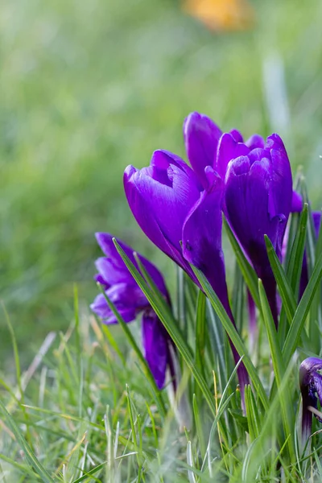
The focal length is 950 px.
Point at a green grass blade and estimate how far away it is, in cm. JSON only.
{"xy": [168, 324], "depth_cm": 32.5}
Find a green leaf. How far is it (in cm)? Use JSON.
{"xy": [278, 365], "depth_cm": 31.5}
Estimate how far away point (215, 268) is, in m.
0.33
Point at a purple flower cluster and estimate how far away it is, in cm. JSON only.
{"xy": [200, 224], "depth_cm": 31.7}
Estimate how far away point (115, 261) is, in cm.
36.2
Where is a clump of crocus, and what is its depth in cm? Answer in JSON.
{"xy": [246, 188], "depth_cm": 31.7}
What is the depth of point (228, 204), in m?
0.32
